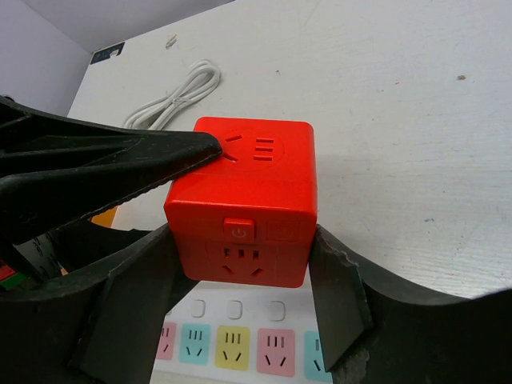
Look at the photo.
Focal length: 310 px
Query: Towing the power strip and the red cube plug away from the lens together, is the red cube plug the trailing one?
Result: yes
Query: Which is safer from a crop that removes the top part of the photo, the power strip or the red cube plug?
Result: the power strip
